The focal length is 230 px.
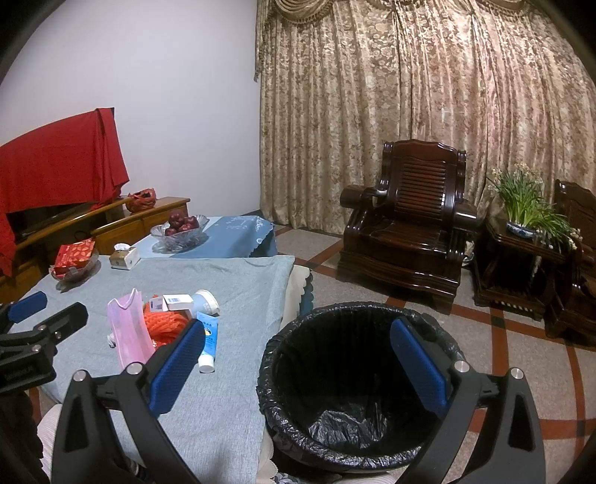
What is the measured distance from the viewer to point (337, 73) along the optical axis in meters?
1.740

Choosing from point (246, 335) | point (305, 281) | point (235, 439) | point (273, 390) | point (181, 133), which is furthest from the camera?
point (181, 133)

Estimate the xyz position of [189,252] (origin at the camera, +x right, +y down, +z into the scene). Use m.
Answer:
(-0.418, -0.004, 0.815)

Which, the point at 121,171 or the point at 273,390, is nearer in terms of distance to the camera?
the point at 273,390

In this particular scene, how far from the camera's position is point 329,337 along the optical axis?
1.456 feet

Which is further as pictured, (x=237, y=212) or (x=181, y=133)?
(x=237, y=212)

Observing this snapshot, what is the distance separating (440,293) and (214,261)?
1.164 meters

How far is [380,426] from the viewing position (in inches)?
15.45

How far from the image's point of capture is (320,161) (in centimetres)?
221.8

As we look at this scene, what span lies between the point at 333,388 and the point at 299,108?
2492mm

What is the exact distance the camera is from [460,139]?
52.31 inches

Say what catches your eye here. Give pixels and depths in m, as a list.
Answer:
- bin (358, 372): 0.462 m
- curtain (409, 112): 1.480 m

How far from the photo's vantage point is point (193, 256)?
784 millimetres

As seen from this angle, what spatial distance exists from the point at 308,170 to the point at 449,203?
1.460 m

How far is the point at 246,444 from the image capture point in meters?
0.215

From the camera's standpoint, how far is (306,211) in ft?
8.246

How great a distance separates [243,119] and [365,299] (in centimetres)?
231.1

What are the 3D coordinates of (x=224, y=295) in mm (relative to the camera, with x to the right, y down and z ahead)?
(-185, 102, 545)
